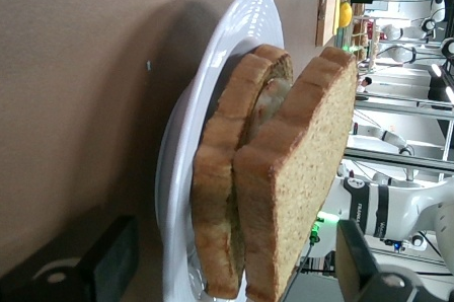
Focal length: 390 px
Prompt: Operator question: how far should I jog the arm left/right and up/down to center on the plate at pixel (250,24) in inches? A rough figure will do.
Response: 0 in to the right, then 4 in up

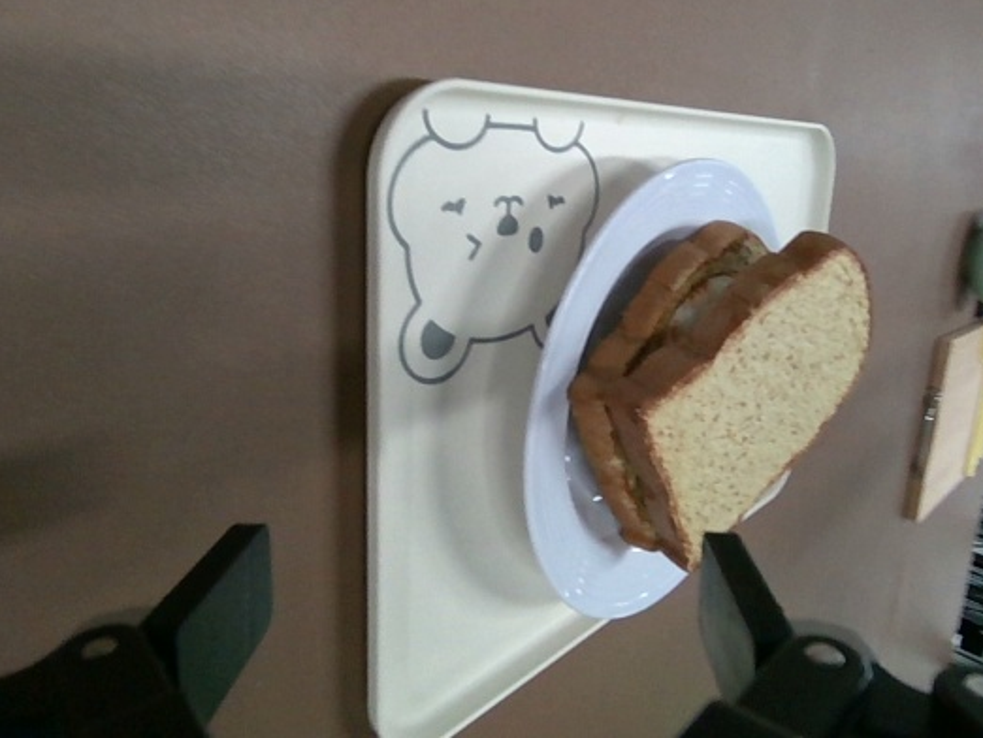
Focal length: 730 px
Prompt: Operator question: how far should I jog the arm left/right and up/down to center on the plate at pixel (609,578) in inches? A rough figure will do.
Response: 2 in to the right, then 3 in down

